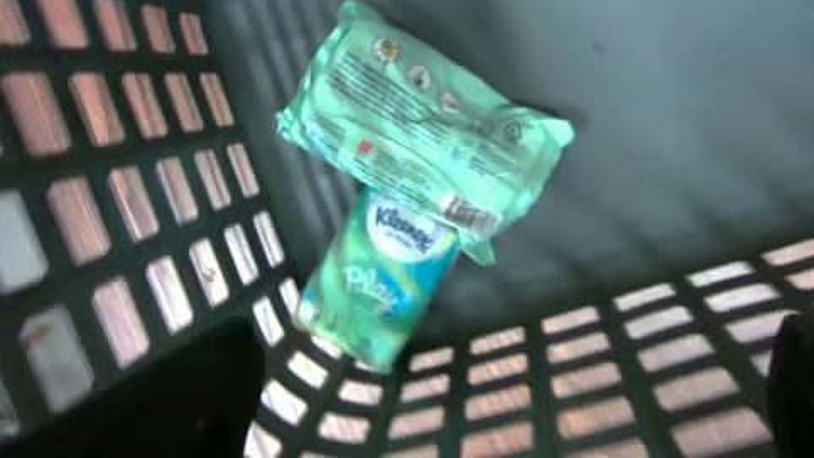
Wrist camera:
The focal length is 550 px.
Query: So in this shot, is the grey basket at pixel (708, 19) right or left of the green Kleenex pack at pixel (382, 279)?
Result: right
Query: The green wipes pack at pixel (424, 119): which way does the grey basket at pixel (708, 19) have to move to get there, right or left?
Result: left
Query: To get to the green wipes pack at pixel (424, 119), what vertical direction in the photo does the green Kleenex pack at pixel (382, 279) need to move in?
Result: up
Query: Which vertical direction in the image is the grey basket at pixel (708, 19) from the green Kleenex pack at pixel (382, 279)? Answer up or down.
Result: up
